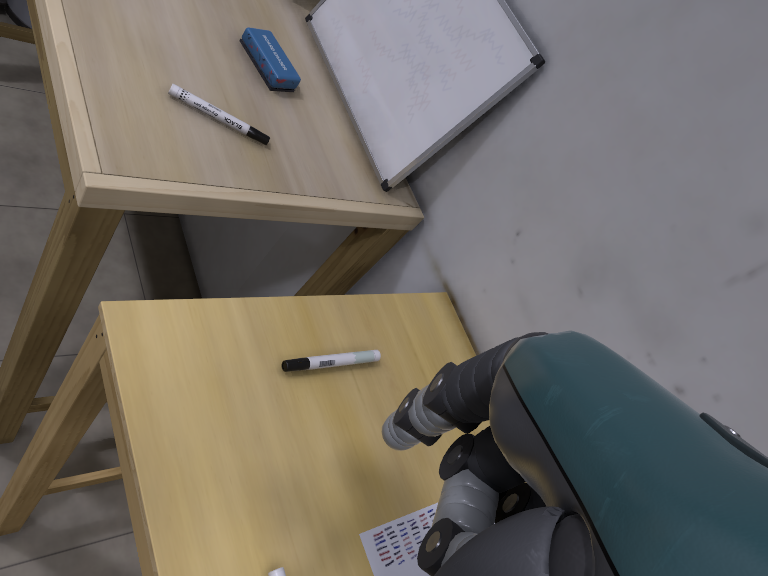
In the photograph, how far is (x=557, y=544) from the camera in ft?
0.301

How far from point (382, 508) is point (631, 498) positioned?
2.054 feet

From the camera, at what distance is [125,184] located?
67.1 cm

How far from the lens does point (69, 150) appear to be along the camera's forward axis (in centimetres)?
68.4

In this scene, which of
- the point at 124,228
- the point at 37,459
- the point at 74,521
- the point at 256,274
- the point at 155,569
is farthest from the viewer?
the point at 124,228

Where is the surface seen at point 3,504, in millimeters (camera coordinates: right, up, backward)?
(-629, -358, -1002)

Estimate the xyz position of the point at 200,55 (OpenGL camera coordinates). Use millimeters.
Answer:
(-264, 335, -873)

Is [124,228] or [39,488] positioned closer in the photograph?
[39,488]

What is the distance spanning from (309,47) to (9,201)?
86.9 cm

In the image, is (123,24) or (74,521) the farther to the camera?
(74,521)

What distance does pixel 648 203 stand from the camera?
0.720 meters

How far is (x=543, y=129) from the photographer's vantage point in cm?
82.5

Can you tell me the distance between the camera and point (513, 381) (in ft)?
0.420

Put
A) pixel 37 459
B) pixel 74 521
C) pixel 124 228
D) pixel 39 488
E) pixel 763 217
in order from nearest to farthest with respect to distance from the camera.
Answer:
1. pixel 763 217
2. pixel 37 459
3. pixel 39 488
4. pixel 74 521
5. pixel 124 228

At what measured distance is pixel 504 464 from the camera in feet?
0.539

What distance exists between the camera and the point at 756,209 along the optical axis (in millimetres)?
635

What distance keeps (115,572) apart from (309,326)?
0.761 m

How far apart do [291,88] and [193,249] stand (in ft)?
2.664

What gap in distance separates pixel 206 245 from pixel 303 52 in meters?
0.693

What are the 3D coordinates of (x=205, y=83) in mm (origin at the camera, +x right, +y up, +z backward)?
(-249, 286, -846)

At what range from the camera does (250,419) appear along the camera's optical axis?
636 millimetres

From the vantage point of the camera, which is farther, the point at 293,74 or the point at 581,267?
the point at 293,74

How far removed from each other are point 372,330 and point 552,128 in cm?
36.4
